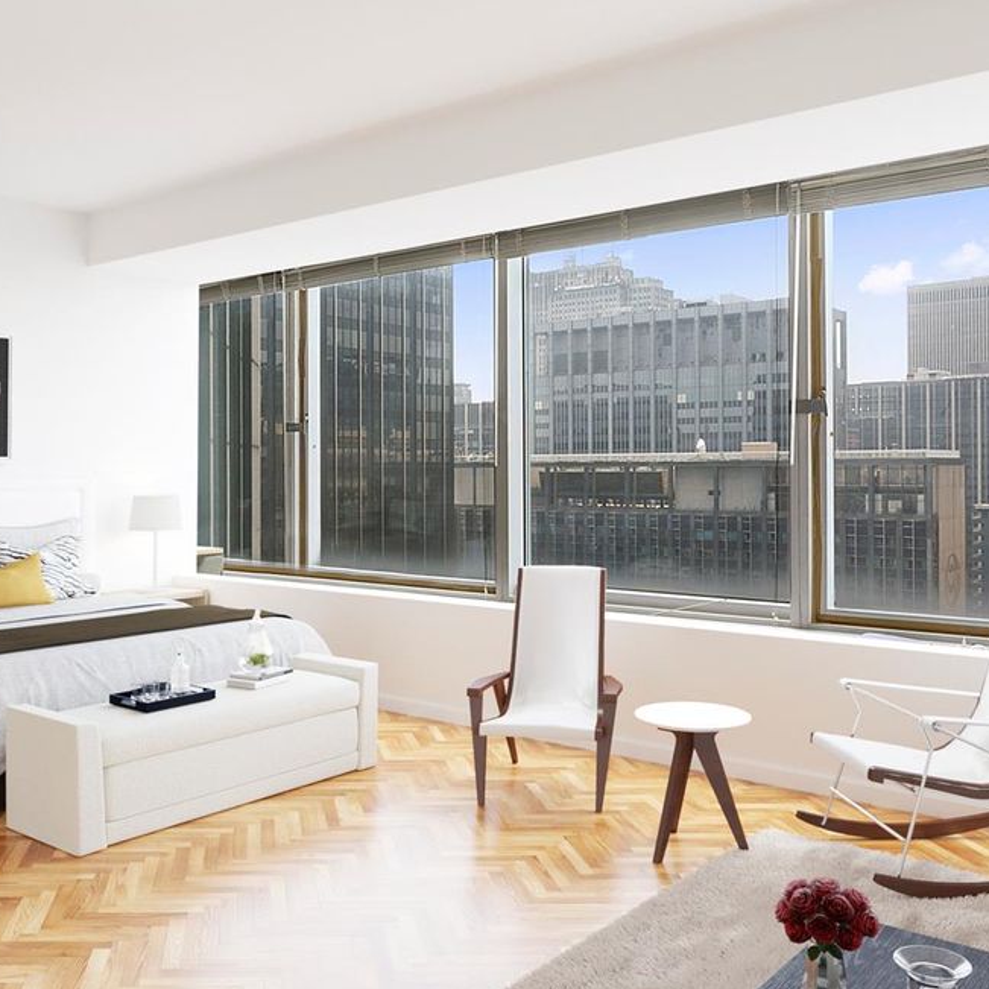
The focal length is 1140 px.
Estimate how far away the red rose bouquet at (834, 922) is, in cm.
229.5
